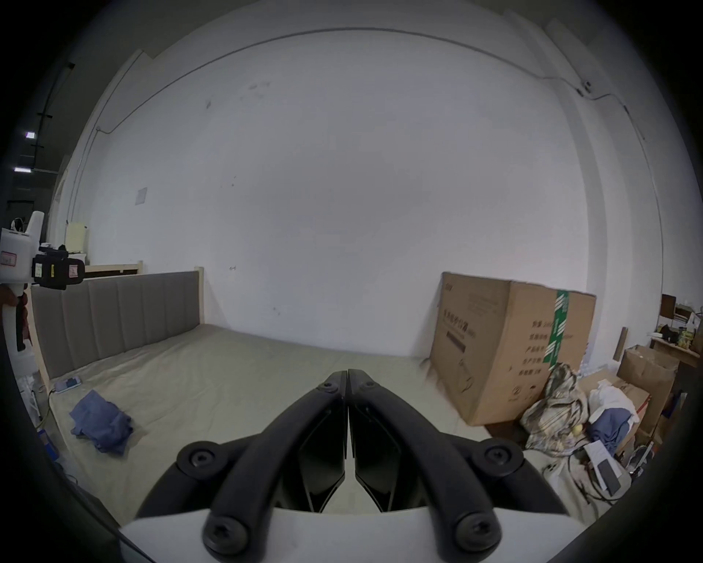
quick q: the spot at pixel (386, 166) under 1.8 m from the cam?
Yes
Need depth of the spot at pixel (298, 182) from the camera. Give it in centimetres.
110.5 cm
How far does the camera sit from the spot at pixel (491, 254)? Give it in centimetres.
101.7 cm
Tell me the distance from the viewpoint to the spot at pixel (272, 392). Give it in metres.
0.672 m
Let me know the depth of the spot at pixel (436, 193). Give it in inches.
40.4 in
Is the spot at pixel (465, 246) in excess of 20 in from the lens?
Yes
